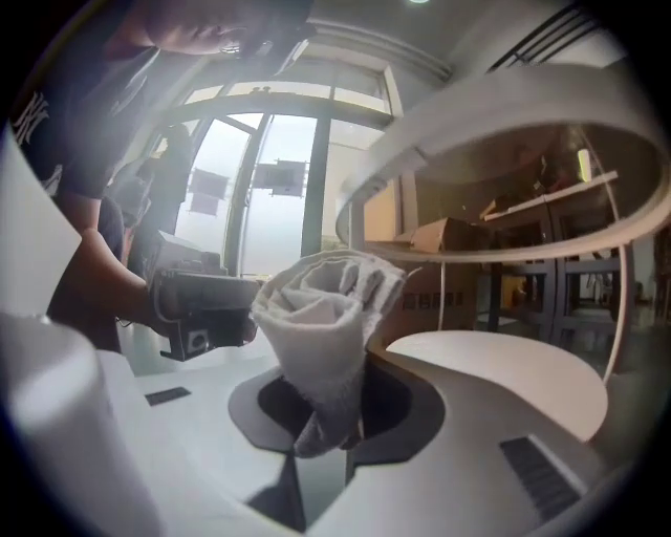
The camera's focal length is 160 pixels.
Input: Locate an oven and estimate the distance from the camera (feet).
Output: not visible
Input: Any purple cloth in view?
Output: no
